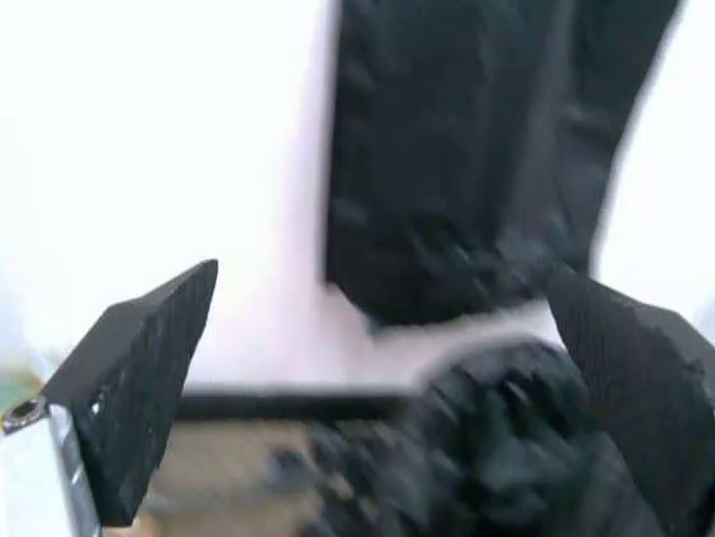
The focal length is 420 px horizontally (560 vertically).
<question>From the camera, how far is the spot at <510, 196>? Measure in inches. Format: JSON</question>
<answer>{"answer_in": 16.2}</answer>
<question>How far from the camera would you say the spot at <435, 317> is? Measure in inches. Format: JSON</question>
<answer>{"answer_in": 17.1}</answer>
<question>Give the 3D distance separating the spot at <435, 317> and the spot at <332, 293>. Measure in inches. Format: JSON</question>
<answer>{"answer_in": 5.6}</answer>
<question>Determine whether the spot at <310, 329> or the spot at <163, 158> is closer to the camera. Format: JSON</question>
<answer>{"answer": "spot at <163, 158>"}</answer>
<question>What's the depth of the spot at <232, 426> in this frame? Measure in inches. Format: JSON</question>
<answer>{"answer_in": 23.0}</answer>
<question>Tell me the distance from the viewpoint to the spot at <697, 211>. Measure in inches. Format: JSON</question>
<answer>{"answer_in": 21.1}</answer>
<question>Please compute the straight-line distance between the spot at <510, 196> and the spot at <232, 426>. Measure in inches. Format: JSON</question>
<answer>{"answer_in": 16.9}</answer>
